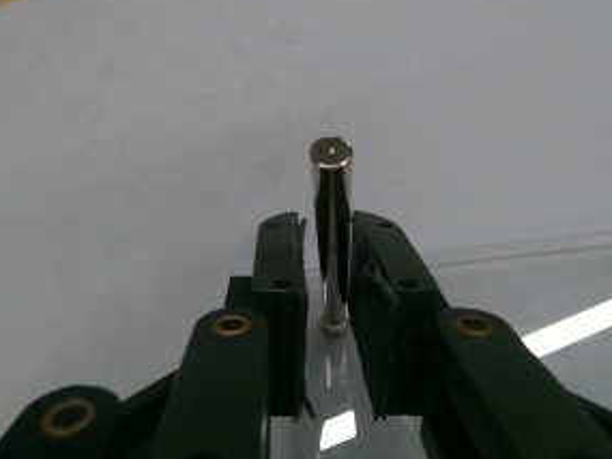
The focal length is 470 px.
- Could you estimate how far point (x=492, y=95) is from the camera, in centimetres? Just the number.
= 16.5
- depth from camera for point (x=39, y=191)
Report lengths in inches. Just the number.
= 6.2
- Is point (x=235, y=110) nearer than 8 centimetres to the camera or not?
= Nope.
